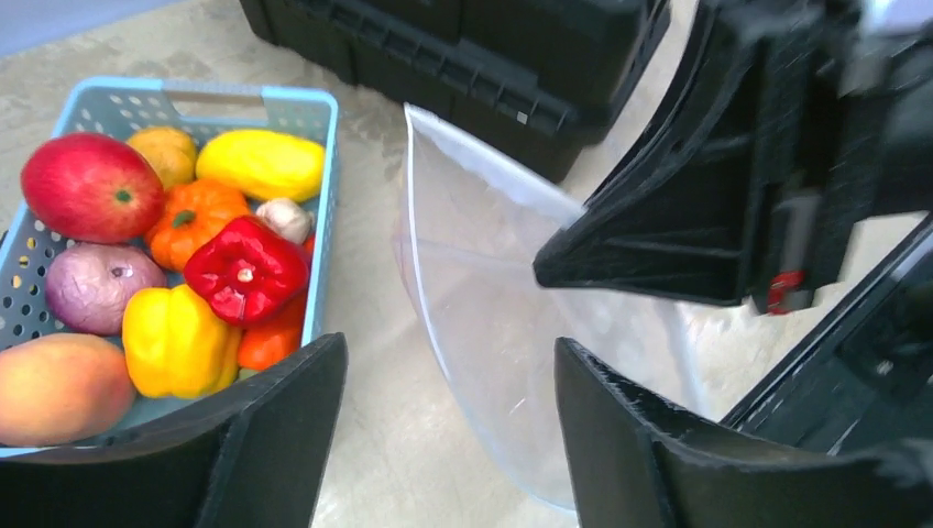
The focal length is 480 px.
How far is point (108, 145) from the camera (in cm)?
32.8
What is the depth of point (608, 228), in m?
0.182
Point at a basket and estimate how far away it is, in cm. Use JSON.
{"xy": [118, 105], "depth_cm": 39.9}
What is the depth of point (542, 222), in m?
0.200
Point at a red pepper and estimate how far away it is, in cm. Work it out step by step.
Position in the image: (248, 270)
Opposite edges: (210, 305), (285, 239)
Size in pixels = √((285 - 210)² + (305 - 239)²) = 100 px
Actual size ≈ 6.6 cm
Depth = focal length × actual size / size in pixels = 480 × 6.6 / 100 = 31.7 cm
